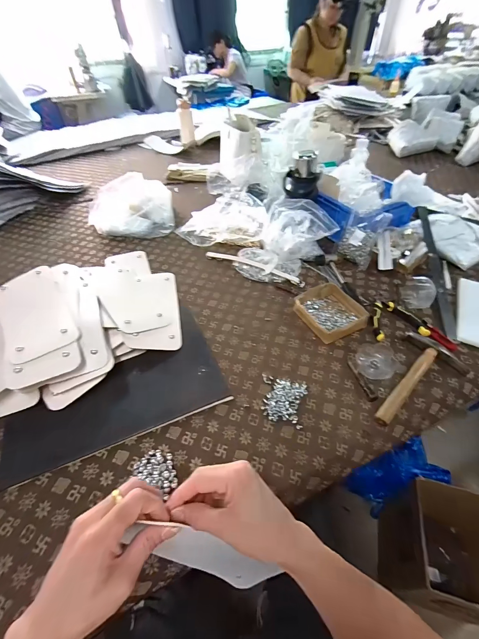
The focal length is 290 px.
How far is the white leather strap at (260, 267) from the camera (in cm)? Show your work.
Opposite edges: (207, 252), (304, 283)
Actual size ≈ 29.1 cm
Apparent size = √((304 − 207)² + (283 − 252)²) = 102 px
Distance from the camera = focal length × actual size / apparent size = 290 × 29.1 / 102 = 82.7 cm
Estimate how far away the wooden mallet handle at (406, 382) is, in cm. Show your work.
Opposite edges: (435, 349), (378, 423)
Actual size ≈ 17.9 cm
Apparent size = √((435 − 378)² + (423 − 349)²) = 93 px
Distance from the camera = focal length × actual size / apparent size = 290 × 17.9 / 93 = 55.8 cm
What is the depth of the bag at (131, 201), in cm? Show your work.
Opposite edges: (88, 215), (174, 215)
Actual size ≈ 30.8 cm
Apparent size = 174 − 88 = 86 px
Distance from the camera = focal length × actual size / apparent size = 290 × 30.8 / 86 = 103.9 cm
